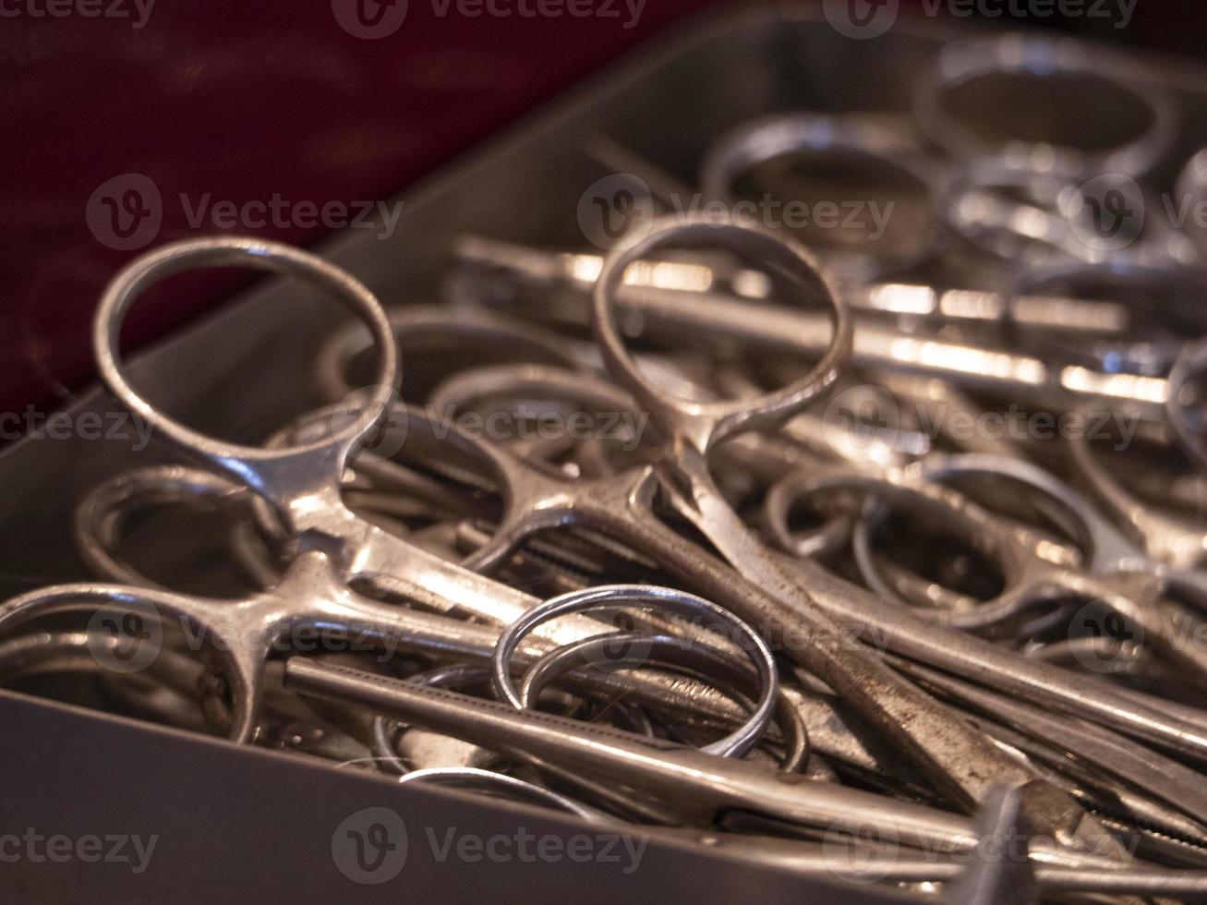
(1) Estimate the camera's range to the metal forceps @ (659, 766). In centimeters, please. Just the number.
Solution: 19.1
